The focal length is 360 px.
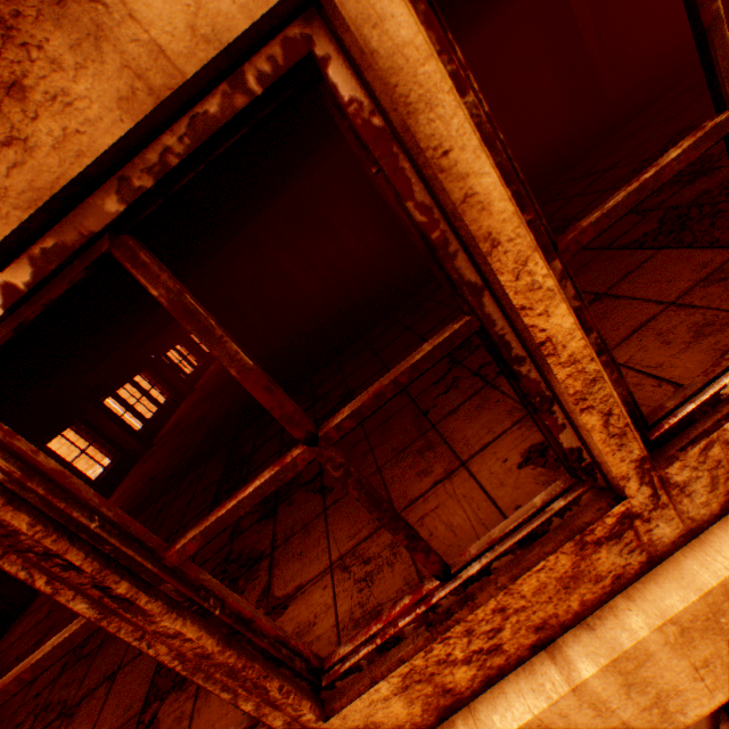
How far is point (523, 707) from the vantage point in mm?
1241

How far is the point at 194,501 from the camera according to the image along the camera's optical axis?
506 cm

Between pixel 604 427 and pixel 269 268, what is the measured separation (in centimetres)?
770

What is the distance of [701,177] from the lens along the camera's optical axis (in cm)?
325

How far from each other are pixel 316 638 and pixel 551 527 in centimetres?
158

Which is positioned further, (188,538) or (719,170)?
(719,170)

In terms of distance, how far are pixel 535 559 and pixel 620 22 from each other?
37.1ft

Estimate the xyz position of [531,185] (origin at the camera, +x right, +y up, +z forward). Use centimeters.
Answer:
(307, 330, 671)

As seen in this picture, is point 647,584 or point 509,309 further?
point 647,584

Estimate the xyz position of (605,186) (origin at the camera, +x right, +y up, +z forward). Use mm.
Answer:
(2951, 2184, 4465)

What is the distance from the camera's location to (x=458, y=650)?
1.26m

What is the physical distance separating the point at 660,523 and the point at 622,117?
7806 millimetres

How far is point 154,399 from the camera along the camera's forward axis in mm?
13742

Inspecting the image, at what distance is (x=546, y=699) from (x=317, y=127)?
211 inches

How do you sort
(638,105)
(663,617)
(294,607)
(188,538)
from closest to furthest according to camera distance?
1. (188,538)
2. (663,617)
3. (294,607)
4. (638,105)

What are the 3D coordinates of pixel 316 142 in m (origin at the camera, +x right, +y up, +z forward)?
(-0.69, 3.17, 5.22)

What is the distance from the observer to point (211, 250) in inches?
263

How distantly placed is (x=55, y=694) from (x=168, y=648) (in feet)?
13.3

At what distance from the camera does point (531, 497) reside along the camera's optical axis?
190cm

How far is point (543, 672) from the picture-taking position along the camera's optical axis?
1.28 metres

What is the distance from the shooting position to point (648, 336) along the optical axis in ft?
7.31

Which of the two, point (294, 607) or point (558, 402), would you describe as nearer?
point (558, 402)

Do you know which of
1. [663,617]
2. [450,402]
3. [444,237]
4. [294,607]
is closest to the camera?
[444,237]
